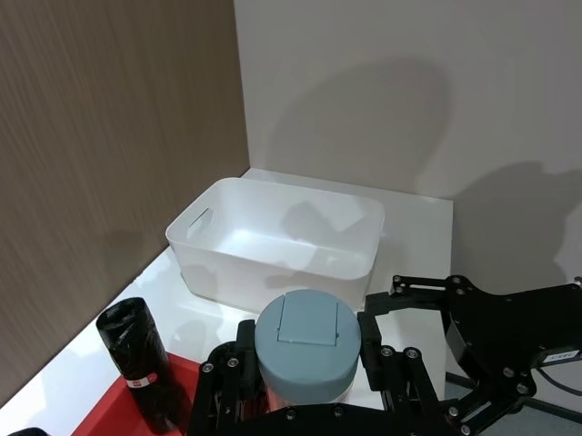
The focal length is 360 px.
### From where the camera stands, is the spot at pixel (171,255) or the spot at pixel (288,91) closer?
spot at pixel (171,255)

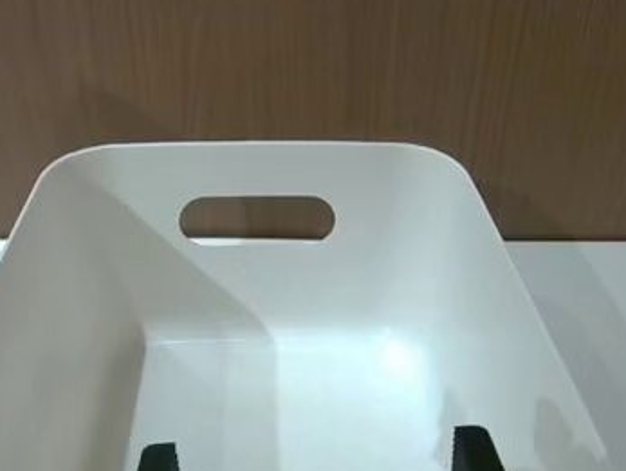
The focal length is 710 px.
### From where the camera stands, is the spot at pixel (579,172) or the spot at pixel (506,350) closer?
spot at pixel (506,350)

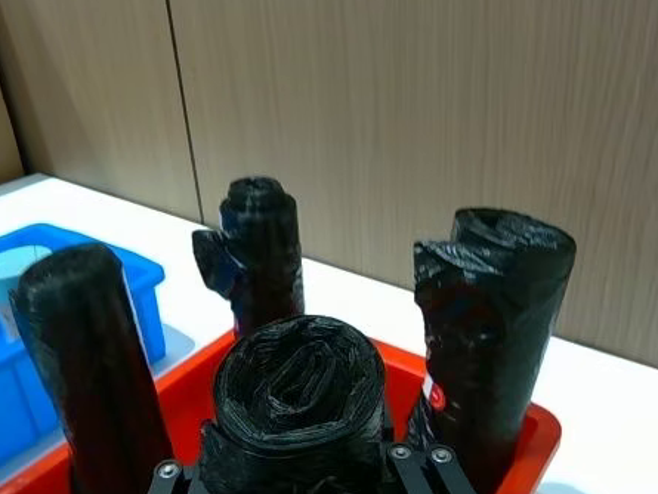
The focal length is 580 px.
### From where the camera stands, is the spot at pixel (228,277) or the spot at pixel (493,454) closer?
spot at pixel (493,454)

